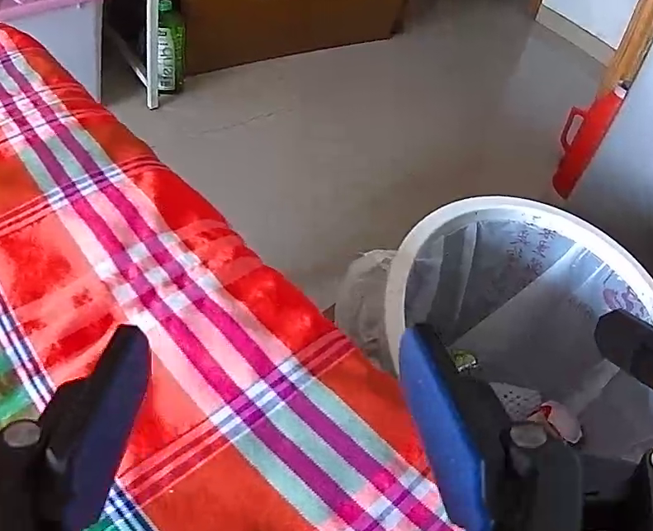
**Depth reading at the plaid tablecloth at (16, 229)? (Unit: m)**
roughly 0.205 m

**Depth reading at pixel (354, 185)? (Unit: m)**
roughly 1.078 m

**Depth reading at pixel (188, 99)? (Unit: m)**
roughly 1.143 m

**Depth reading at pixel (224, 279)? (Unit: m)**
roughly 0.216 m

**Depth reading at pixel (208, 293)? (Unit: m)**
roughly 0.209 m

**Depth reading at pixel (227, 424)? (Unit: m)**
roughly 0.176 m

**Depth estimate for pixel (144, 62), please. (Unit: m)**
roughly 1.065 m

